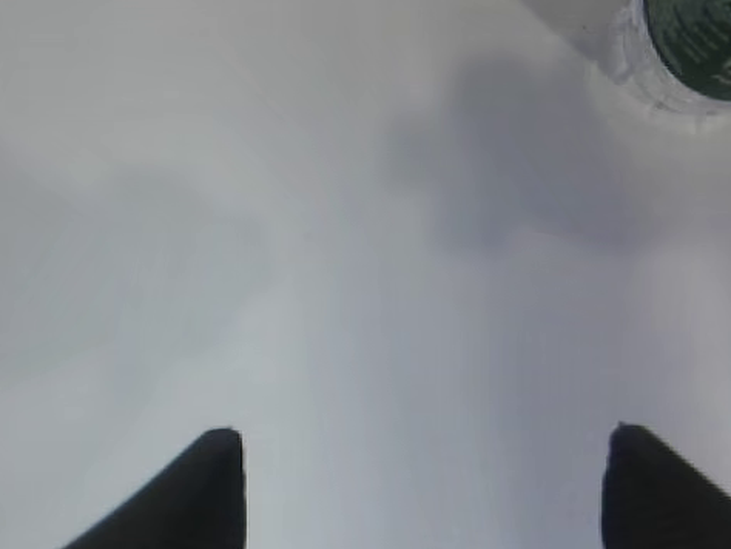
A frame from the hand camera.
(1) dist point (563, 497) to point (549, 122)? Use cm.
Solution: 12.6
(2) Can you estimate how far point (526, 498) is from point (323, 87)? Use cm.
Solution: 15.3
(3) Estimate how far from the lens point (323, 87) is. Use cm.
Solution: 25.6
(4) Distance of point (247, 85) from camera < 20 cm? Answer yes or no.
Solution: no
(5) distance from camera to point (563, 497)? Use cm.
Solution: 24.9
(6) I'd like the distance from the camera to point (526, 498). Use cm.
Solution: 24.9
